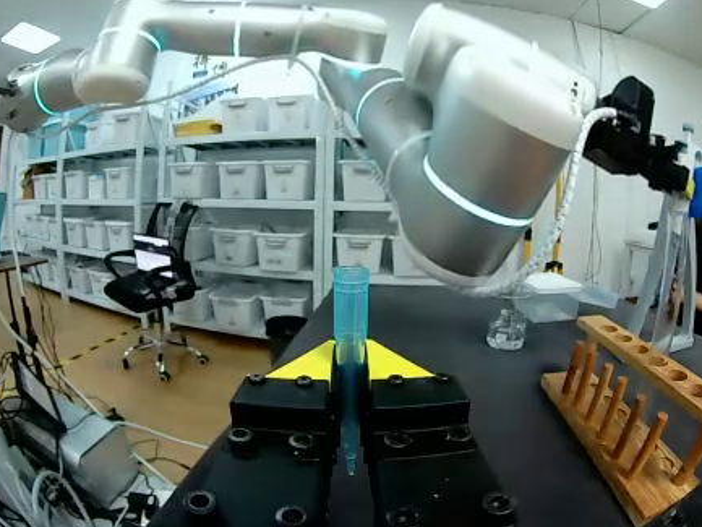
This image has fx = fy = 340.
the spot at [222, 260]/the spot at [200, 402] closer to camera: The spot at [200, 402]
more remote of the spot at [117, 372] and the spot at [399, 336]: The spot at [117, 372]
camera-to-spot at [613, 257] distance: 2.21 m
